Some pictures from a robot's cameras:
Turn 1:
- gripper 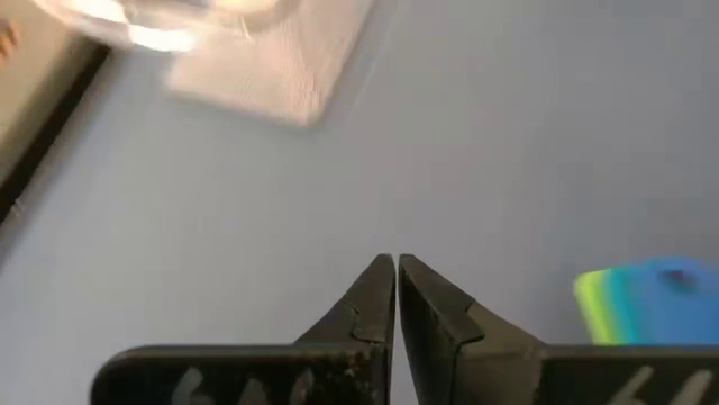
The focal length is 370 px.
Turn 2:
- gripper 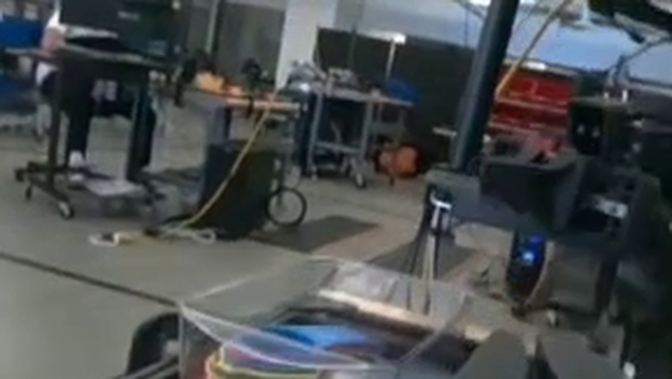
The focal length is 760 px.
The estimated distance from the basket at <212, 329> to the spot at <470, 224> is 73.8 centimetres.
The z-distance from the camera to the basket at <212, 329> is 47.5 centimetres.
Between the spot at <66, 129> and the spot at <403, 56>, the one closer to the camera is the spot at <66, 129>.
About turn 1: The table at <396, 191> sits 21.4 centimetres from the camera.
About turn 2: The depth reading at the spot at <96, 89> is 478.1 centimetres.
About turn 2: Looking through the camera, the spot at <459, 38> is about 580.2 centimetres away.
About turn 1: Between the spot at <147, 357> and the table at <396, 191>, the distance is 18.5 centimetres.
